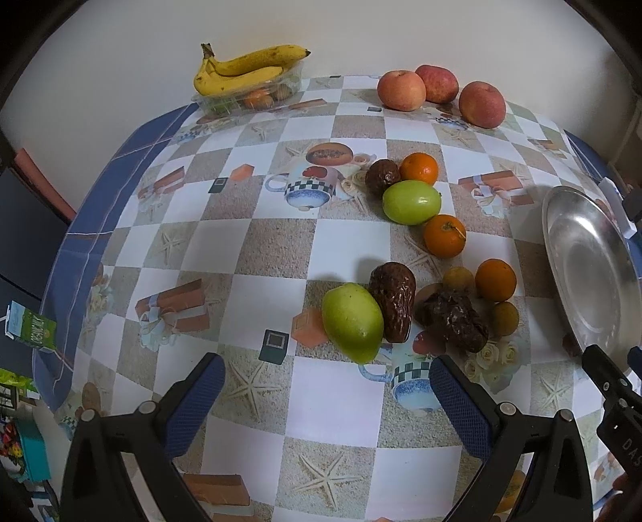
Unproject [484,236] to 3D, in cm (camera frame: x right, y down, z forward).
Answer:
(15.1, -4.3, 19.5)

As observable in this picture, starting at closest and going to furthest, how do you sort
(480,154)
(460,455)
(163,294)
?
(460,455) → (163,294) → (480,154)

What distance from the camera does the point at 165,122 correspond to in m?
0.40

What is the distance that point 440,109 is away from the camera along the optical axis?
0.951ft

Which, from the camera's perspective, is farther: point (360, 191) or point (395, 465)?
point (360, 191)

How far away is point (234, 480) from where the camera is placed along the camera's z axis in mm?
131

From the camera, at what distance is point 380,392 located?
0.16 m

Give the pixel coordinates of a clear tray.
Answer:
[234, 103]

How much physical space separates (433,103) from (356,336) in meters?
0.40

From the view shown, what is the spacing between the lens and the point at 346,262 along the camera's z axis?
20.0 cm

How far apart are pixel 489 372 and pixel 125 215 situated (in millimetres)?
473

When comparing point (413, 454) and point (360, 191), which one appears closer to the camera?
point (413, 454)

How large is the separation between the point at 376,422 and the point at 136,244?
0.32 meters

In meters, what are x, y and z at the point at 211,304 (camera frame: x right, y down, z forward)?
(-0.098, 0.019, 0.198)

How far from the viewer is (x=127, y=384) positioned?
0.572 feet

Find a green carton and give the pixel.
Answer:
(30,329)

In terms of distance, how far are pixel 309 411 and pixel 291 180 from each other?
0.22 meters

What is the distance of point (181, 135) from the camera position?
13.30 inches

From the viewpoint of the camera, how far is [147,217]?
0.26 metres

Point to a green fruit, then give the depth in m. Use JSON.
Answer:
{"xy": [352, 322], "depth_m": 0.145}
